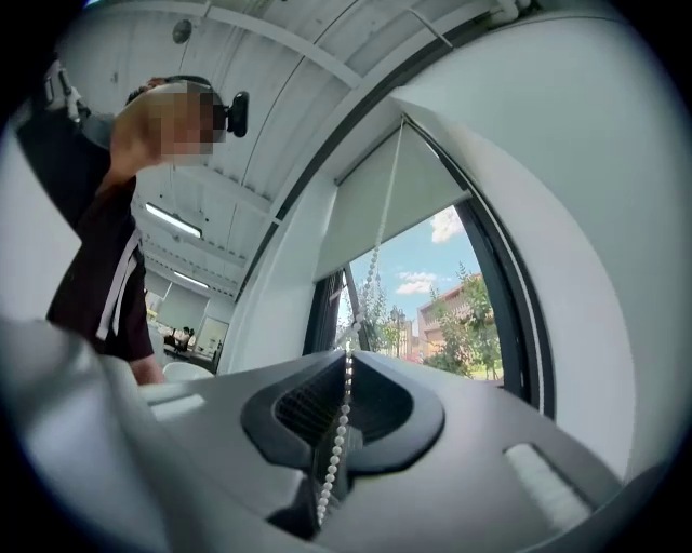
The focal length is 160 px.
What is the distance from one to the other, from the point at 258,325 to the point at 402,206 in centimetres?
70.8

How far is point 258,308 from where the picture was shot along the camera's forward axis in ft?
1.961

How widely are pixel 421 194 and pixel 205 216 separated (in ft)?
9.985

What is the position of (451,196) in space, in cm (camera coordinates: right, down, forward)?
(28.7, -22.4, 40.1)

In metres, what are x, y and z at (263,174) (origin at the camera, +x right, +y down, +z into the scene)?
(-0.962, -1.089, 1.503)

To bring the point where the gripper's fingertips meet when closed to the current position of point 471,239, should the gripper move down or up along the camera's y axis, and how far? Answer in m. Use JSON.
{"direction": "up", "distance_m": 0.139}

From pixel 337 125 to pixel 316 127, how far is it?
28.8 centimetres

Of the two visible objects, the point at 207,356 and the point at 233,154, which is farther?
the point at 207,356

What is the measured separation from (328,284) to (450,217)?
0.631 metres

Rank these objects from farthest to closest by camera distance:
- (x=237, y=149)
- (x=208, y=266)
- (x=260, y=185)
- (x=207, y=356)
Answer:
(x=208, y=266) > (x=207, y=356) > (x=260, y=185) > (x=237, y=149)

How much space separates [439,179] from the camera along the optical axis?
0.456m

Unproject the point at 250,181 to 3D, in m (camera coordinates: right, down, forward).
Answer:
(-1.173, -1.070, 1.580)

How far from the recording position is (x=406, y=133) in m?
0.741

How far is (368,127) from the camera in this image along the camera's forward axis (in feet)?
2.938

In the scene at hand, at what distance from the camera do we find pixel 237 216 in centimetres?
203.7

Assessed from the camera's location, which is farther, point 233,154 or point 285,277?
point 233,154

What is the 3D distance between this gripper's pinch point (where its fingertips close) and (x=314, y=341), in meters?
0.638

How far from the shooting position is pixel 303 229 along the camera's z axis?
2.917ft

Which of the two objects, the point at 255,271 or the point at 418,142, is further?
the point at 255,271

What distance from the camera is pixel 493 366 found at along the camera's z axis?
1.166ft

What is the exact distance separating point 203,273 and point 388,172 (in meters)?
5.229

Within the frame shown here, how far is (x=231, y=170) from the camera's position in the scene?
143.3cm

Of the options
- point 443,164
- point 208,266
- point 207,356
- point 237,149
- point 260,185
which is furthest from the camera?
point 208,266

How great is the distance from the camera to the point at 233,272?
3.623 m

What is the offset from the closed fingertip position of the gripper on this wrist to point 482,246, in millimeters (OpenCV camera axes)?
(313, -116, 213)

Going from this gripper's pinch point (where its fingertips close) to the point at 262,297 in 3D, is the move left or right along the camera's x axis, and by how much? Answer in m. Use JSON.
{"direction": "left", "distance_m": 0.360}

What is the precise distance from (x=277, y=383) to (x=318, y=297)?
73.2 centimetres
